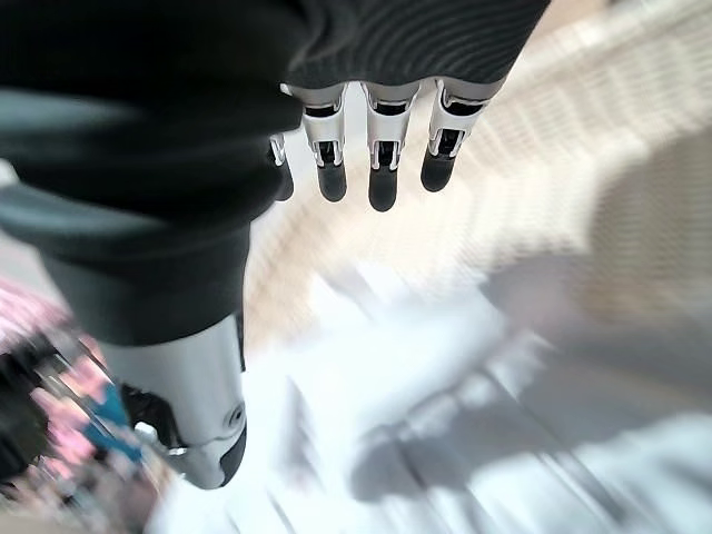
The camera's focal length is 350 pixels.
[request] Does the surface at (230, 375) appear deeper in the image than the surface at (619, 203)?
A) Yes B) No
[reply] B) No
[request] I'd like to know which is nearer the camera: the surface at (217, 467) or the surface at (691, 486).
A) the surface at (217, 467) B) the surface at (691, 486)
[reply] A) the surface at (217, 467)
[request] Quick one: depth of the surface at (181, 385)?
A) 4.7 inches B) 1.9 inches C) 1.2 inches D) 3.0 inches
[reply] D) 3.0 inches
[request] what is distance of the surface at (228, 340) to the camera
A) 0.5 inches B) 1.7 inches C) 3.1 inches D) 0.9 inches
[reply] C) 3.1 inches
